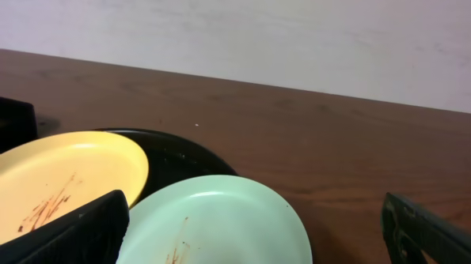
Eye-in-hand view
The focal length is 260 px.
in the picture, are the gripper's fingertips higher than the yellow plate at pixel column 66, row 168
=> no
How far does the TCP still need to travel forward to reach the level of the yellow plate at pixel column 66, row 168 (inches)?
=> 7.4 in
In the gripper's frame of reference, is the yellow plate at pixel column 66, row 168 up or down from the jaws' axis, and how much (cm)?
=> 11.3 cm down
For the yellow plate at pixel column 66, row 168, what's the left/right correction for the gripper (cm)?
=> 22.9 cm left
